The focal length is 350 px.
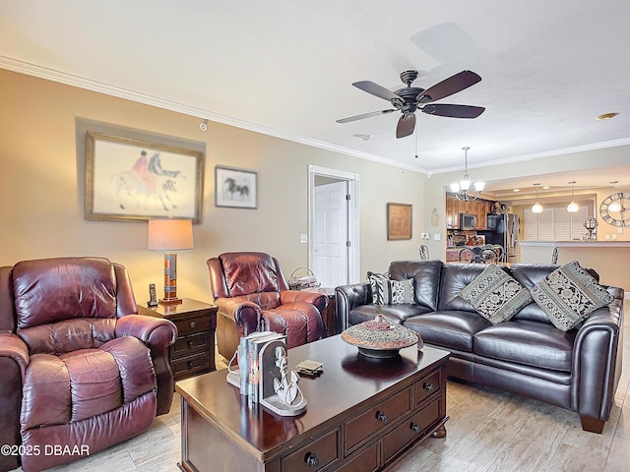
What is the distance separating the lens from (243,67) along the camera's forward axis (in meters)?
2.75

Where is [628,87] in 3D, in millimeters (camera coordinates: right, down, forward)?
(2742, -1304, 3088)

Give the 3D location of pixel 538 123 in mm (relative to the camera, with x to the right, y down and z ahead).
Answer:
(2570, -1293, 4051)

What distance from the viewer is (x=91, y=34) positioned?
91.2 inches

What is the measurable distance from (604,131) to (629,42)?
2410 millimetres

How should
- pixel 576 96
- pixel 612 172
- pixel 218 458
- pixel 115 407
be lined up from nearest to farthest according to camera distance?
pixel 218 458
pixel 115 407
pixel 576 96
pixel 612 172

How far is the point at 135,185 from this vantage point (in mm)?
3264

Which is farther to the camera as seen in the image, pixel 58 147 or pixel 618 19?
pixel 58 147

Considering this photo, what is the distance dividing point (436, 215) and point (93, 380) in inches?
243

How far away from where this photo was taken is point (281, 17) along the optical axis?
2117mm

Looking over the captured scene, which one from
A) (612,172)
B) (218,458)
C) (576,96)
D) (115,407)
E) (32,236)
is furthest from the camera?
(612,172)

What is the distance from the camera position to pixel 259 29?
7.36ft

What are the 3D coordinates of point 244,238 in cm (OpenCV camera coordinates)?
(-82, 3, 409)

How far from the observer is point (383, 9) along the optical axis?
6.72ft

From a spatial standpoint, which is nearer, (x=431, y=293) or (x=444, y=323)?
(x=444, y=323)

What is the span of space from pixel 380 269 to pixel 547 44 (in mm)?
4052

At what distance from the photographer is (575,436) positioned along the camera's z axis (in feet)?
6.86

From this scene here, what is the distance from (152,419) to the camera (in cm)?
209

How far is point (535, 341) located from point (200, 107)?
11.7 ft

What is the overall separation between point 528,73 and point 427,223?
424 cm

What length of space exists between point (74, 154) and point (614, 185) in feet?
31.5

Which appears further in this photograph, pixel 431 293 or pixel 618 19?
pixel 431 293

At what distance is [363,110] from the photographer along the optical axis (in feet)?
12.1
